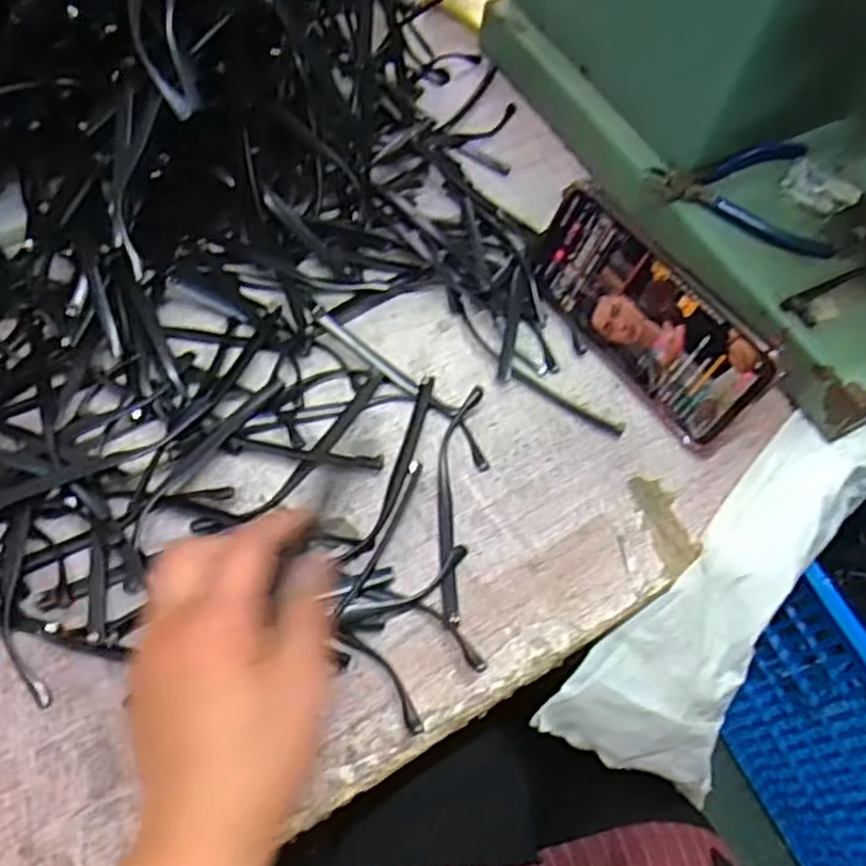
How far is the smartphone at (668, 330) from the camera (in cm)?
44.7
